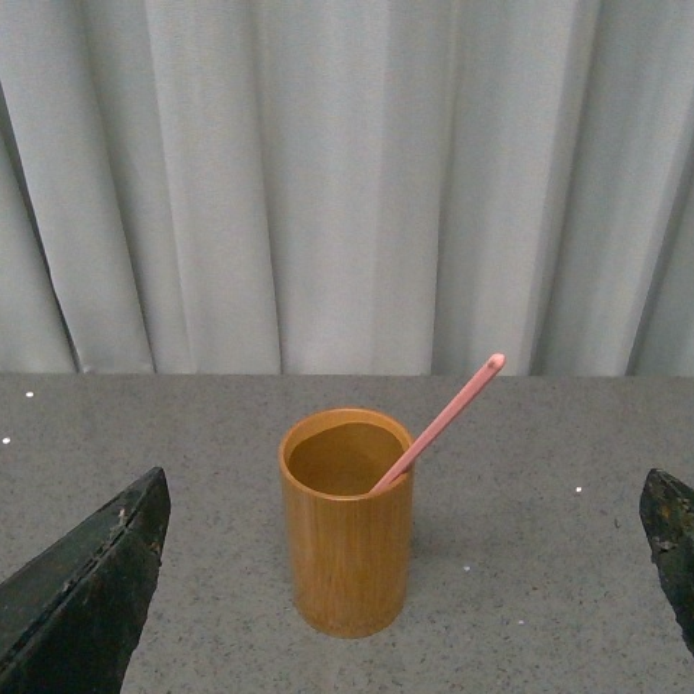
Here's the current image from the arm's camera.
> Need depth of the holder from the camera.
13.1 inches
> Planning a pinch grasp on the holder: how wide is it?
2.9 inches
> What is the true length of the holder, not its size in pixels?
5.8 inches
